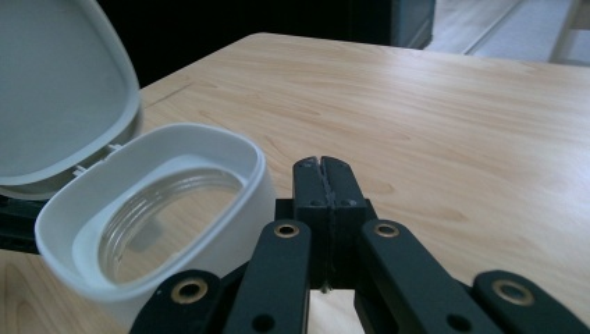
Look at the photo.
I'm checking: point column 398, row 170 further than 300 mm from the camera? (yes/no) no
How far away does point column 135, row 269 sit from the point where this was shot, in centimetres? 21.0 cm
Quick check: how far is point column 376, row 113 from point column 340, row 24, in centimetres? 113.7 cm
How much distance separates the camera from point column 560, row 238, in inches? 6.8 in
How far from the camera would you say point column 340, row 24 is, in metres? 1.290 m
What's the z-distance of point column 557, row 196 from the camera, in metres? 0.195 m
